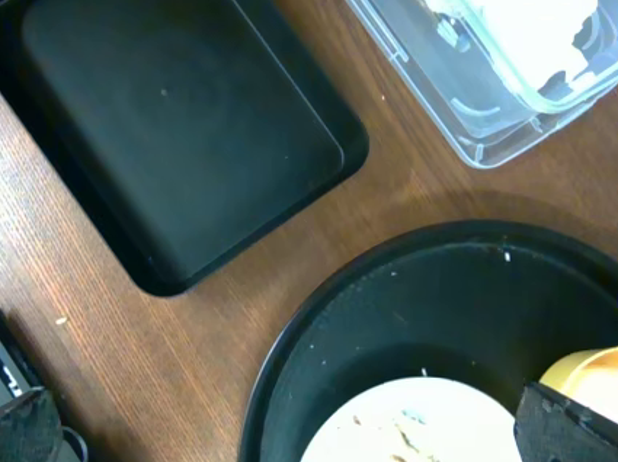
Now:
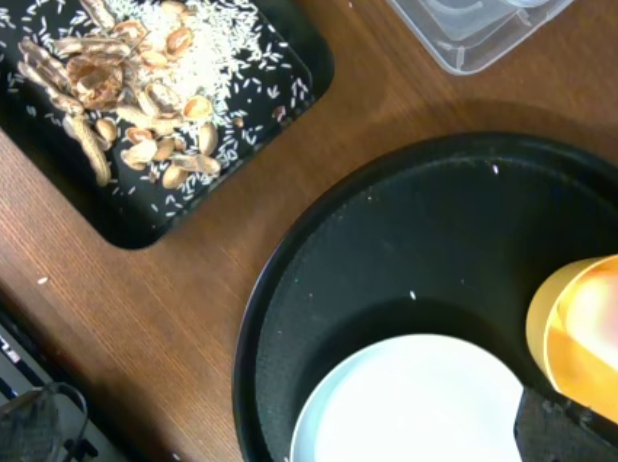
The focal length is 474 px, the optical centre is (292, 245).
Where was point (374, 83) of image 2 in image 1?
[400, 167]
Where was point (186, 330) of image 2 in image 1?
[197, 386]
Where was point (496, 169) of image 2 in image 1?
[508, 256]
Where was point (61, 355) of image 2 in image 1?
[66, 399]
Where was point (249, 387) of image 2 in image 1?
[254, 452]
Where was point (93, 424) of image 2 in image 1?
out of view
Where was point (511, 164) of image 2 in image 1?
[522, 254]
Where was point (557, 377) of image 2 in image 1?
out of view
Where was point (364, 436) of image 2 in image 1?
out of view
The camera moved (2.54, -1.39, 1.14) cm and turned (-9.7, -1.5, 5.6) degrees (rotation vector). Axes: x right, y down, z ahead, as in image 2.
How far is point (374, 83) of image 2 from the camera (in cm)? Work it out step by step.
In image 1: (400, 167)
Lens distortion: small
Corrected for the turn = (400, 167) rotated by (9.7, 1.5, -5.6) degrees = (406, 69)
Parallax in x = 406 − 374 = 32 px
Pixels from centre = 406 − 292 = 114 px
Depth = (focal length × move right − pixels from centre × move ahead) ÷ parallax = (474 × 2.54 − 114 × 1.14) ÷ 32 = (1203.96 − 129.96) ÷ 32 = 1074 ÷ 32 = 33.6 cm
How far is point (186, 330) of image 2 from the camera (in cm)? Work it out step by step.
In image 1: (197, 386)
Lens distortion: small
Corrected for the turn = (197, 386) rotated by (9.7, 1.5, -5.6) degrees = (223, 309)
Parallax in x = 223 − 186 = 37 px
Pixels from centre = 223 − 292 = -69 px
Depth = (focal length × move right − pixels from centre × move ahead) ÷ parallax = (474 × 2.54 − (-69) × 1.14) ÷ 37 = (1203.96 − (-78.66)) ÷ 37 = 1282.62 ÷ 37 = 34.7 cm
